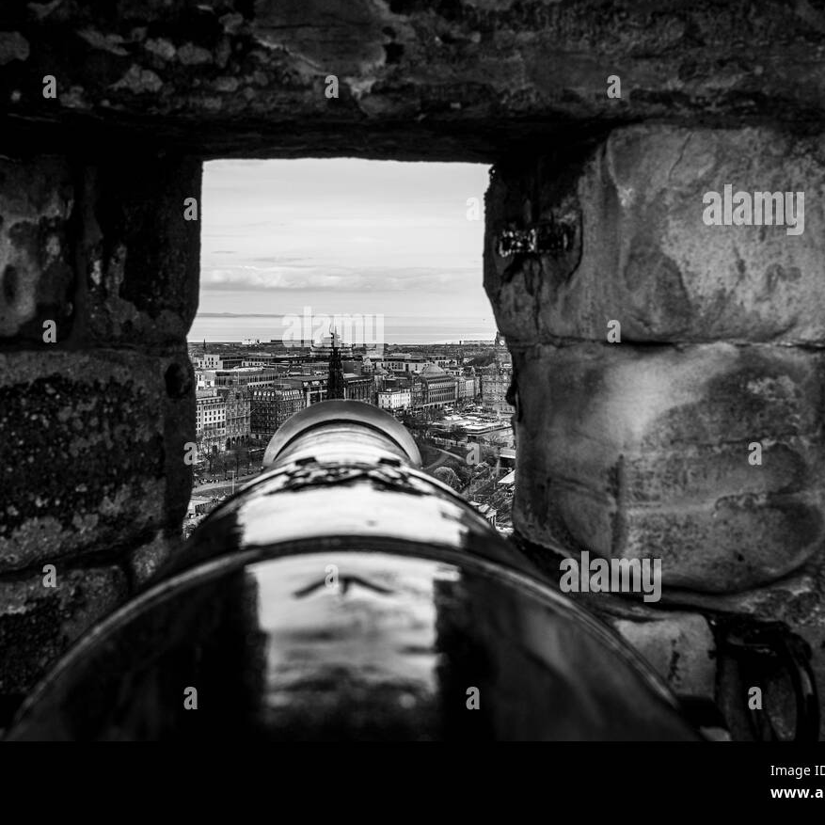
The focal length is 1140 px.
1. Looking at this photo, what's the depth of the cannon barrel? No need to be exact. Use a full sentence.
Measured from the camera, the cannon barrel is 0.8 m away.
2. Compute the norm of the vector from the cannon barrel at x=349, y=621 to pixel x=749, y=188. No need to be exact. Use a full sentence.
The segment joining the cannon barrel at x=349, y=621 and pixel x=749, y=188 has a length of 0.9 m.
3. Roughly how far is pixel x=734, y=212 from pixel x=7, y=676 in the actual scene? No need to be exact. Use a full sentence.
The straight-line distance between pixel x=734, y=212 and pixel x=7, y=676 is 1.1 m.
4. Looking at this photo, what's the depth of pixel x=734, y=212? No need to be exact. Use a full sentence.
The range from the camera to pixel x=734, y=212 is 1.4 m.
5. Estimate how far from the lens pixel x=7, y=676 is. No need to be exact. Use a full sentence.
The distance from the camera to pixel x=7, y=676 comes out to 1.4 m.
6. From this vantage point, how far off is pixel x=749, y=188? No need to be exact. Use a full sentence.
In this image, the depth of pixel x=749, y=188 is roughly 1.4 m.
